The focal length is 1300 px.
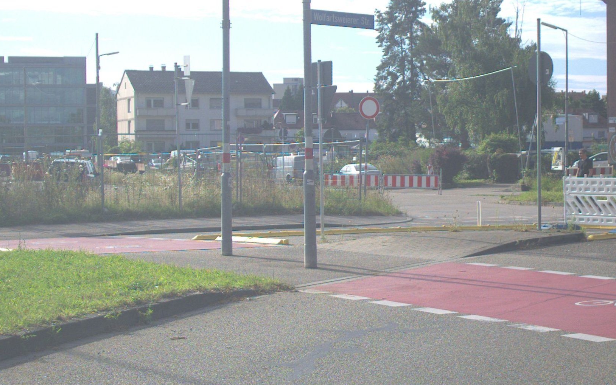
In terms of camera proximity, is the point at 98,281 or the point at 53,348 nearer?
the point at 53,348

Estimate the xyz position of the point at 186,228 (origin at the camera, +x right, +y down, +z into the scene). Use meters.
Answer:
(-2.55, 0.76, 27.21)

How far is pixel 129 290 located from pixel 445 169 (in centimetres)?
5661

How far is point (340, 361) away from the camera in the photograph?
973 centimetres

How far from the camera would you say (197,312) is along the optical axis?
499 inches

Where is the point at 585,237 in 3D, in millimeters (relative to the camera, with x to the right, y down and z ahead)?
(4791, 766, 22310)

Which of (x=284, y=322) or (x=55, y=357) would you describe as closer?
(x=55, y=357)

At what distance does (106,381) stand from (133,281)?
17.0 ft

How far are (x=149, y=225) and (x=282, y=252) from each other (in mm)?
8409

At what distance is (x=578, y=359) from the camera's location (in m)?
9.92

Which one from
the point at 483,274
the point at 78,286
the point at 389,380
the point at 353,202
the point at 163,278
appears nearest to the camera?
the point at 389,380

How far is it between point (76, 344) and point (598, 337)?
444 cm

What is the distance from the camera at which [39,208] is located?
1142 inches

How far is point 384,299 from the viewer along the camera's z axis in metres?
13.9

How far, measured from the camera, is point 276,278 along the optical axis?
15976mm

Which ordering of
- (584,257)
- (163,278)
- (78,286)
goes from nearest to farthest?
1. (78,286)
2. (163,278)
3. (584,257)

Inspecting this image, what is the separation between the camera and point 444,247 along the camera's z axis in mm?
20205

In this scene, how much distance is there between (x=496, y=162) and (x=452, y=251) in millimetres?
52114

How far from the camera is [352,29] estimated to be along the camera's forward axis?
17.8 metres

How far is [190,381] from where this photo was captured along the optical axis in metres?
8.87

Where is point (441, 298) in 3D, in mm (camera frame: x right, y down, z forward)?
(1442, 1140, 14052)

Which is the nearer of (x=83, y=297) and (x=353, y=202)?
(x=83, y=297)

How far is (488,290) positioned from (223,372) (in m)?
6.11
